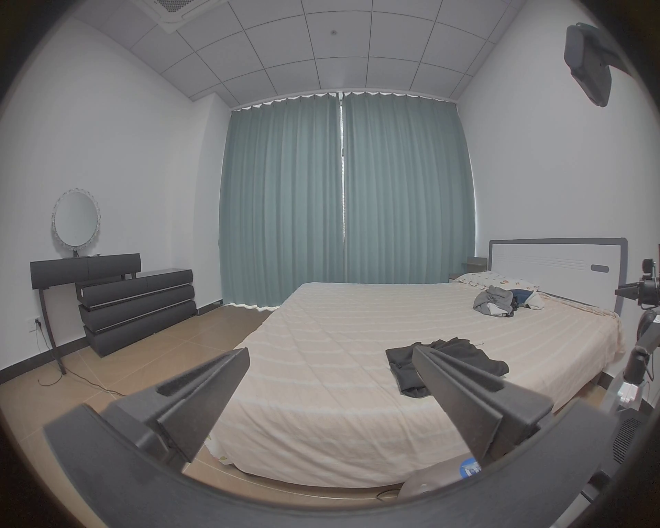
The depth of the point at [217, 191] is 7 feet.
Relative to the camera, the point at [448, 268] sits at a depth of 6 feet.
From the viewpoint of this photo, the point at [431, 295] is 4 feet away.
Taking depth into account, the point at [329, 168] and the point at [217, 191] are 5 feet apart.
